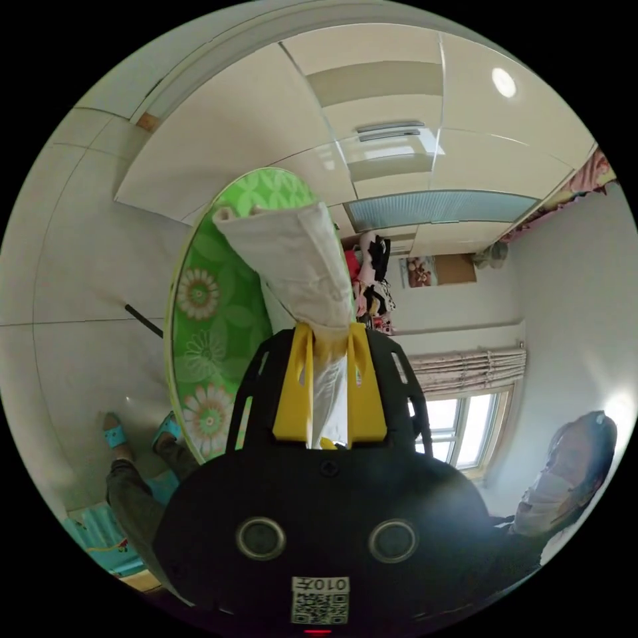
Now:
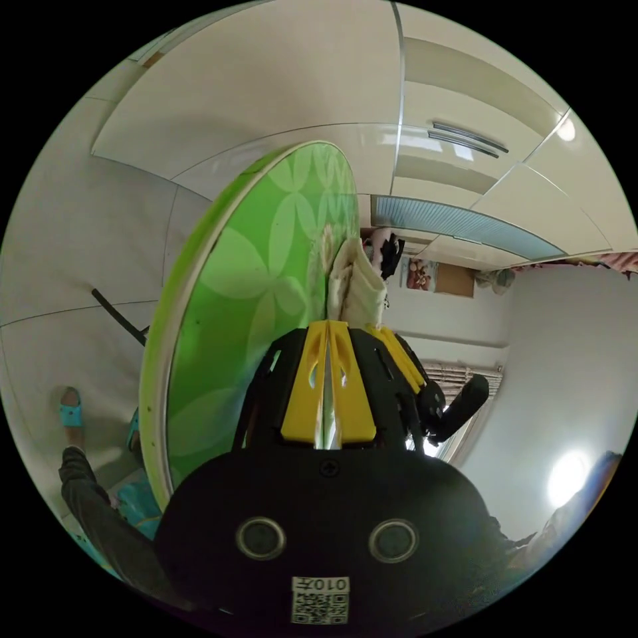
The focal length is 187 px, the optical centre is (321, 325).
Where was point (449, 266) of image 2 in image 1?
[445, 257]
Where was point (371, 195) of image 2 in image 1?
[343, 204]
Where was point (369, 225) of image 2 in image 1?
[353, 233]
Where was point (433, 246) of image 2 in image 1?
[421, 239]
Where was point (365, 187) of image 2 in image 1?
[333, 198]
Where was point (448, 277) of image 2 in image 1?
[447, 268]
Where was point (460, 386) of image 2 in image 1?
[485, 371]
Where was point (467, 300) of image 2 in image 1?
[471, 285]
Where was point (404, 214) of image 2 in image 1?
[380, 214]
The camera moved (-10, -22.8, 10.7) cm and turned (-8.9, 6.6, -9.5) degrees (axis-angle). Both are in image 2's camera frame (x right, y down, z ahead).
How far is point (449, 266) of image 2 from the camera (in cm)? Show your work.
Same point in image 1: (445, 257)
Lens distortion: too large to triangulate
Depth by eye ≈ 230.2 cm
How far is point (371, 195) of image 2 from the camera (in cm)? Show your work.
Same point in image 1: (343, 204)
Lens distortion: too large to triangulate
Depth by eye ≈ 86.9 cm
